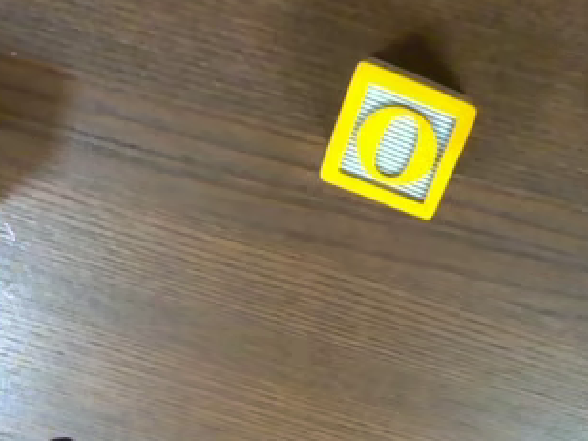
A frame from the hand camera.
- which one closer to camera, the surface at (x=191, y=132) or the surface at (x=56, y=378)?
- the surface at (x=191, y=132)
- I want to know how far the surface at (x=96, y=121) is from the surface at (x=56, y=378). Measure in millimetres.
- roughly 90 mm
- What distance separates the surface at (x=323, y=312) from the camera, in millimetres?
- roughly 198 mm
- Compute the norm of the vector from the surface at (x=199, y=323) to the surface at (x=191, y=132). Measure in millimetres.
- roughly 61 mm
- How far away does the surface at (x=279, y=233) sit from the point where this was shot, in millimetres?
- roughly 193 mm
- In three-dimensional space, how far apart are the surface at (x=228, y=436) and the surface at (x=323, y=312), in millimetres?
- roughly 59 mm
